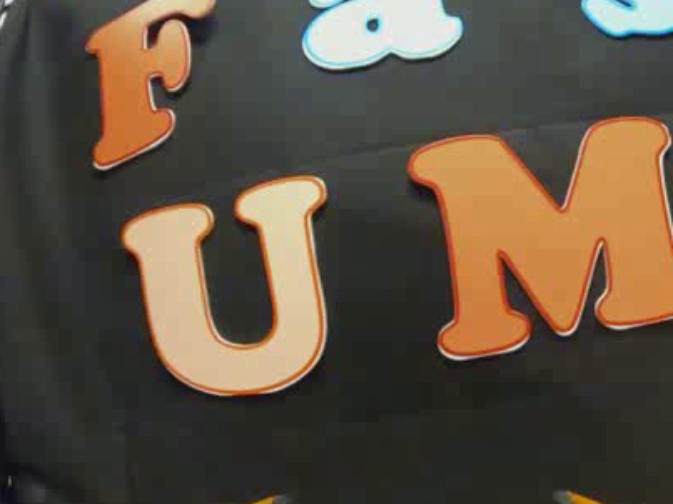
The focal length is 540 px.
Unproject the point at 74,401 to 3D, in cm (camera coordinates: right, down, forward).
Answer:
(-42.2, 25.6, 74.1)

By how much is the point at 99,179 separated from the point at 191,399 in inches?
17.02

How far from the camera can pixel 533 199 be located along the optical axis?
2.233 feet

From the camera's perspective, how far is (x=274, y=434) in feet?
2.327

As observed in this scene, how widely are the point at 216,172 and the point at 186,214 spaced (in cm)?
8.3

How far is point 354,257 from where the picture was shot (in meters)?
0.717

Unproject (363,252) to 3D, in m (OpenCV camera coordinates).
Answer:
(0.035, 0.001, 0.716)

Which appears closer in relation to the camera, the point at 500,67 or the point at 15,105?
the point at 500,67

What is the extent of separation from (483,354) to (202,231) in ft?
1.458

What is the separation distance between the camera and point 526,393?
2.176ft

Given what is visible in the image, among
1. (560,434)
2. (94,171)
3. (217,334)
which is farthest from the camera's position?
(94,171)

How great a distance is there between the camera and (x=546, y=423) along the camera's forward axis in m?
0.656

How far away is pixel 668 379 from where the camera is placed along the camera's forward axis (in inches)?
24.90

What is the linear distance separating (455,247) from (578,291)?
182 mm

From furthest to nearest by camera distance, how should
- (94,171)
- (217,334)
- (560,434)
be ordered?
1. (94,171)
2. (217,334)
3. (560,434)

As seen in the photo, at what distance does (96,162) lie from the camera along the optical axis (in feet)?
2.782

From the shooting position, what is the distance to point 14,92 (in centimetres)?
89.1

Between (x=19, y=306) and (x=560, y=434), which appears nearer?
(x=560, y=434)

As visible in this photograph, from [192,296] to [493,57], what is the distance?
595mm

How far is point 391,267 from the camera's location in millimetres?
708

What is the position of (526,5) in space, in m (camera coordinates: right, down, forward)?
(0.285, -0.451, 0.727)

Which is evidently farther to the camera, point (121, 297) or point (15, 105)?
point (15, 105)

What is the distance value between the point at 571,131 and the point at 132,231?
0.675 meters
